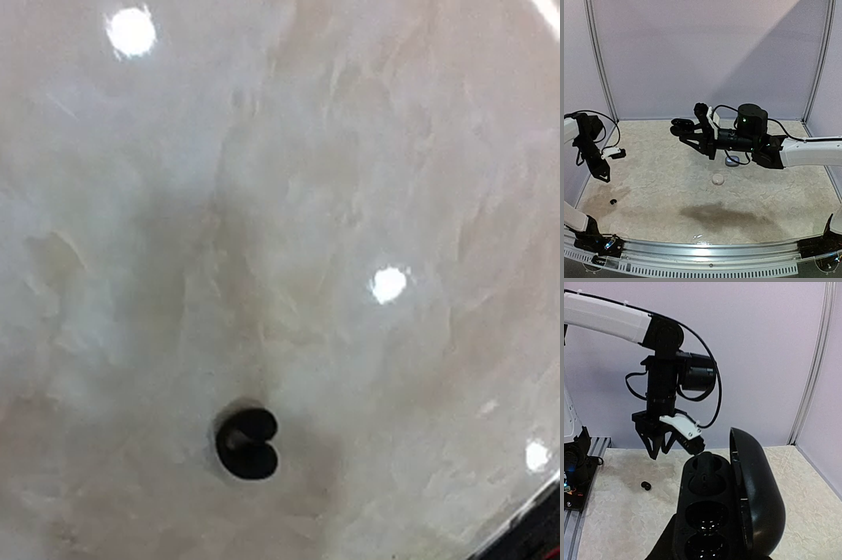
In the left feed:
- the black earbud at (x=248, y=441)/the marble table at (x=26, y=213) closer to camera: marble table
- object width the black earbud at (x=248, y=441) (centimeters): 2.0
- straight-line distance the marble table at (x=26, y=213) to the black earbud at (x=248, y=441) (centimeters): 11.0
